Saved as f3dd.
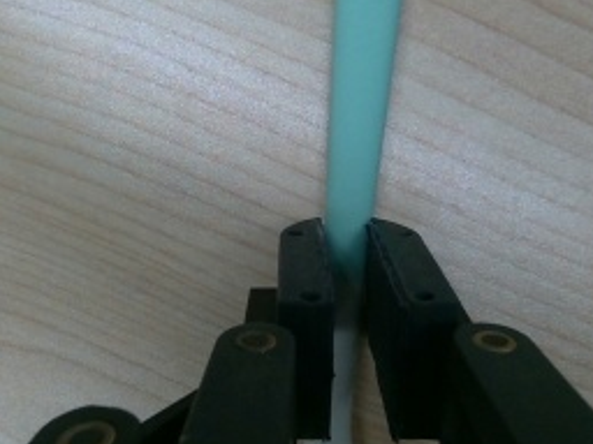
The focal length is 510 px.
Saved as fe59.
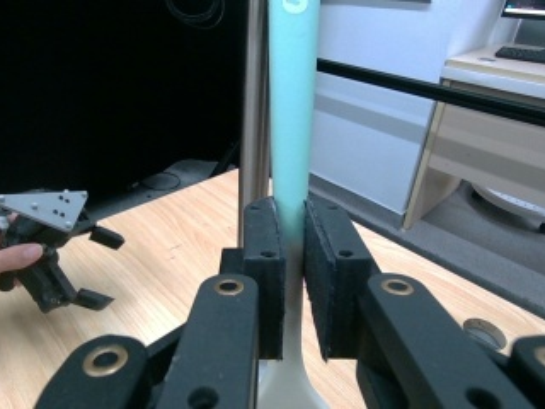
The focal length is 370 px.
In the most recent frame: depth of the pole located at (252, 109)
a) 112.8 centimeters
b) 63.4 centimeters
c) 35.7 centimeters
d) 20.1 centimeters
d
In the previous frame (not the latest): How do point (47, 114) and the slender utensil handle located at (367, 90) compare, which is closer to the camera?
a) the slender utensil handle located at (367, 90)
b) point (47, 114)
a
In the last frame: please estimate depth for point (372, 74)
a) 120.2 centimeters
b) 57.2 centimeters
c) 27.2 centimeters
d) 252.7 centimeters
a
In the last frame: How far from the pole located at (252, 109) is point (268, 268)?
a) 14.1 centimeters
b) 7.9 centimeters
a
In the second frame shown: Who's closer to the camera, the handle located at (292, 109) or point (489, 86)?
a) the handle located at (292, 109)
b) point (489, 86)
a
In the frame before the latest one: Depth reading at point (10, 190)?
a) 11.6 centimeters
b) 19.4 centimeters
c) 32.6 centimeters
a
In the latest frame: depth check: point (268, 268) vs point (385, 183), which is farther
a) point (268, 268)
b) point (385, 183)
b
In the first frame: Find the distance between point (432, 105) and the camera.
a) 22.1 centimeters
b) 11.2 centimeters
b
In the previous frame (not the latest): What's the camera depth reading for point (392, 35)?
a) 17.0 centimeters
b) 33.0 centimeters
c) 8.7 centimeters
c
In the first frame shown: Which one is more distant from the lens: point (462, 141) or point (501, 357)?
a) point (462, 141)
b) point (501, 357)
a
